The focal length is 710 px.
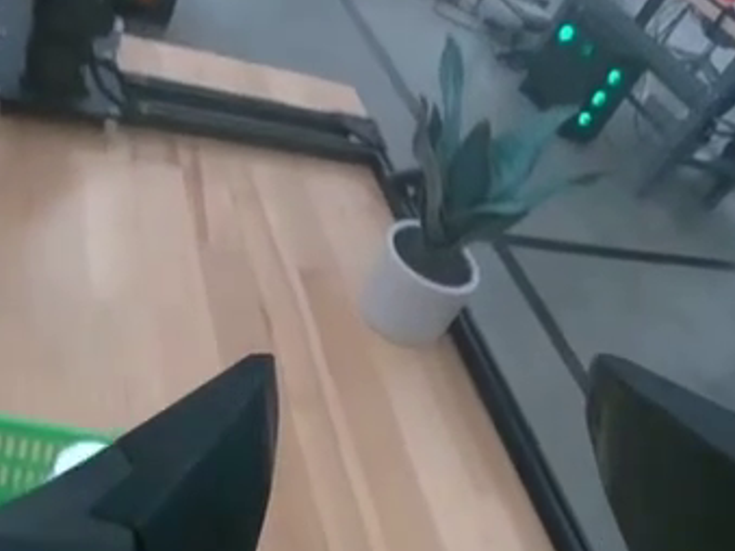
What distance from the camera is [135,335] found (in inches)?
21.14

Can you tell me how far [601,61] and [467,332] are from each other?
3217mm

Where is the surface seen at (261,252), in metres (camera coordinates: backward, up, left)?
(-0.667, 0.022, 0.101)

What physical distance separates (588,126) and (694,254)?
2.748 feet

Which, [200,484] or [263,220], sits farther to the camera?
[263,220]

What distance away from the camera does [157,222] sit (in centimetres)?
63.9

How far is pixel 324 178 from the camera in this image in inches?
31.78

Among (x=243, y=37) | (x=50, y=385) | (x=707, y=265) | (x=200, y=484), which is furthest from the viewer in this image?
(x=707, y=265)

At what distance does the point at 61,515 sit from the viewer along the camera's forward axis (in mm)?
60

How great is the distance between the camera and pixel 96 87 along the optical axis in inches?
27.27

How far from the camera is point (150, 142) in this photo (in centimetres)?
72.2

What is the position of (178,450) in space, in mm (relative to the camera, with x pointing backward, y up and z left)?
(-73, -18, 20)

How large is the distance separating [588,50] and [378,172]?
3.08 m

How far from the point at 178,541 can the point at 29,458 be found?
1.325 ft

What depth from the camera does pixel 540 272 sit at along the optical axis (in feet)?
8.71

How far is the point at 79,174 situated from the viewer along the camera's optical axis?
641mm

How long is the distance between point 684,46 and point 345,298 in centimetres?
362.7

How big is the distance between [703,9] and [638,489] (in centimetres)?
373.6

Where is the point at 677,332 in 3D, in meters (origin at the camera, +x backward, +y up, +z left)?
(-2.752, -0.224, -1.205)

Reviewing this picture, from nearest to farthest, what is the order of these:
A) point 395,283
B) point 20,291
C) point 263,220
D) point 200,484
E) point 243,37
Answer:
1. point 200,484
2. point 20,291
3. point 395,283
4. point 263,220
5. point 243,37

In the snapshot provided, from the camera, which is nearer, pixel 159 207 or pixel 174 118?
pixel 159 207

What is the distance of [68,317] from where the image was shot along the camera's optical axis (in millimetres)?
523

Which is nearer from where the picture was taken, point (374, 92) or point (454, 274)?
point (454, 274)
